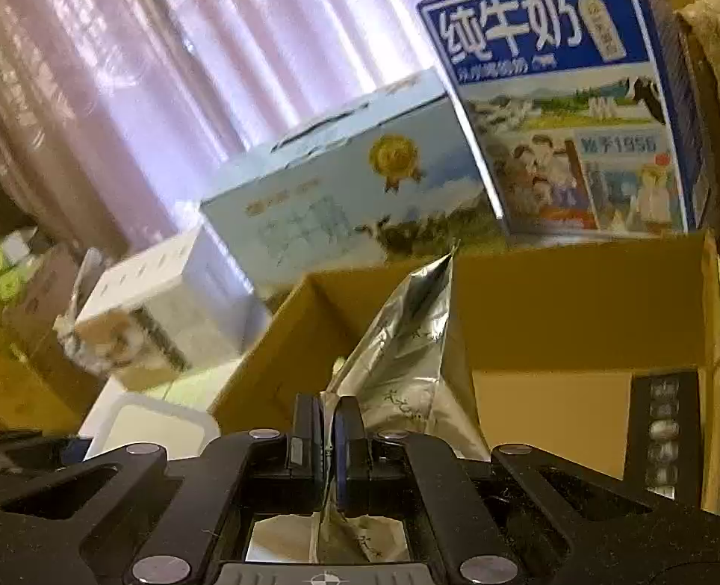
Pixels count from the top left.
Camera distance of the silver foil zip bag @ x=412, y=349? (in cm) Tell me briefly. 13.9 cm, roughly.
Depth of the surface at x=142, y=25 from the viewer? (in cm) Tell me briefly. Somewhere near 134.7 cm.
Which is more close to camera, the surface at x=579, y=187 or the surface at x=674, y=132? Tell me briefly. The surface at x=674, y=132, it seems.
